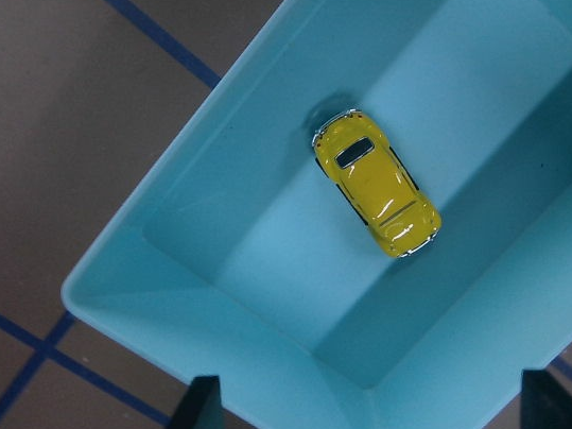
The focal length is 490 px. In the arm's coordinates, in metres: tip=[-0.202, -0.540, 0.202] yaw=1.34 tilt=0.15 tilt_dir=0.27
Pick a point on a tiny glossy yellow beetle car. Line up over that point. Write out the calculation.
Tiny glossy yellow beetle car: at (356, 156)
Going straight down, the gripper lands at: (328, 223)
Gap right in the image ~ 0.016 m
Gap up in the image ~ 0.053 m
Image right, in the arm's axes = (cos(yaw), sin(yaw)) = (cos(1.34), sin(1.34)) = (0.229, 0.973)
Image up, in the arm's axes = (-sin(yaw), cos(yaw)) = (-0.973, 0.229)
Move = gap right * image right + gap up * image up = 0.016 * (0.229, 0.973) + 0.053 * (-0.973, 0.229) = (-0.048, 0.028) m
Target = tip + move = (-0.202, -0.540) + (-0.048, 0.028) = (-0.250, -0.512) m
Distance to move = sqrt((-0.048)**2 + 0.028**2) = 0.056 m
Lined up before the move (within 0.02 m)? 0.056 >= 0.02, so no
